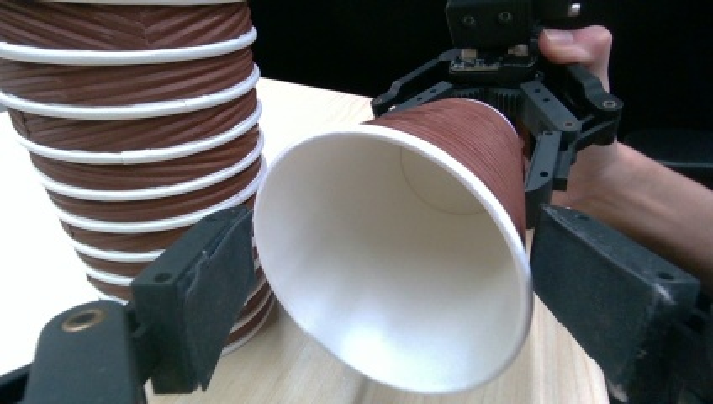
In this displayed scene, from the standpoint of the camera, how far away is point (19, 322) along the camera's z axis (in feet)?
0.631

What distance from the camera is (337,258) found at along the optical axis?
0.136 m

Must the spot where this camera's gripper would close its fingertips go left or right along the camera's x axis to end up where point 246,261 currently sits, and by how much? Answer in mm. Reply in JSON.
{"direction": "left", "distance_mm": 39}

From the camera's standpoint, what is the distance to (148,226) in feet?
0.428

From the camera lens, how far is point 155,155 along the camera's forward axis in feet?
0.388

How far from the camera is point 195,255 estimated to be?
0.074 meters

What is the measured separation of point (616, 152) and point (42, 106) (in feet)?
0.933

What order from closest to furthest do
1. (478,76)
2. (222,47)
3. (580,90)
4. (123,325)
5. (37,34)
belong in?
(123,325), (37,34), (222,47), (580,90), (478,76)

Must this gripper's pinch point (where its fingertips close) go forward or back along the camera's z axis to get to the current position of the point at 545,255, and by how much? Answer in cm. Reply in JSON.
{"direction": "back", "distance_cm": 3.4}

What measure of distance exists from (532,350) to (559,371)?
15mm

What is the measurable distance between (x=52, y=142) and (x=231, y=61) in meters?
0.062

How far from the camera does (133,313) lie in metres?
0.068

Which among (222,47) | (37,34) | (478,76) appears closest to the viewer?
(37,34)

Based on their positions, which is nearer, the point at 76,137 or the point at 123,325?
the point at 123,325

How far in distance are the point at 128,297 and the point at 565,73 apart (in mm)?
231

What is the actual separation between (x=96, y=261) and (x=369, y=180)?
113mm

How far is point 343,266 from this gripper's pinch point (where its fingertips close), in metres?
0.032

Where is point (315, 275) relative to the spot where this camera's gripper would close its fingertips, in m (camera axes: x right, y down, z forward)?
(-0.025, 0.019, 0.018)

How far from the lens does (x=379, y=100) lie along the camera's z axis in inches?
8.68

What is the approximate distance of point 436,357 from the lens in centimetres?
11.4

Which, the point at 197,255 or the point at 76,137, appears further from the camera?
the point at 76,137

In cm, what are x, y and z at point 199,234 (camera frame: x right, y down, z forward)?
(-3.6, 0.7, 8.3)

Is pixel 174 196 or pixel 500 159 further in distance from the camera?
pixel 174 196

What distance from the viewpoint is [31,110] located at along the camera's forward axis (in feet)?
0.349

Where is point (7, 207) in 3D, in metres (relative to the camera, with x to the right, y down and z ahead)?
(-0.261, 0.004, 0.271)

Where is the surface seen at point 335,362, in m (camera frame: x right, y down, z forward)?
(-0.011, 0.082, 0.186)

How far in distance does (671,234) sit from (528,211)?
0.600ft
